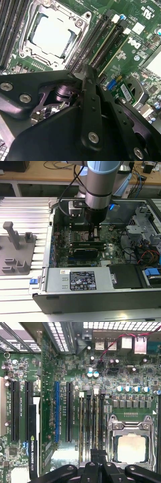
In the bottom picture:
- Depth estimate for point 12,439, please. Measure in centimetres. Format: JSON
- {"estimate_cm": 19.9}
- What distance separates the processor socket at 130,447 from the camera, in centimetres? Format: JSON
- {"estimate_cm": 19.7}
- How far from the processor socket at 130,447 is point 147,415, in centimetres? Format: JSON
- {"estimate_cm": 5.7}
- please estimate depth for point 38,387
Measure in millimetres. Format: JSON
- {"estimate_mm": 208}
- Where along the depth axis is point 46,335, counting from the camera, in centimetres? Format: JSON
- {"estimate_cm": 14.5}
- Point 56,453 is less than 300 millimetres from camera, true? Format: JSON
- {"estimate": true}
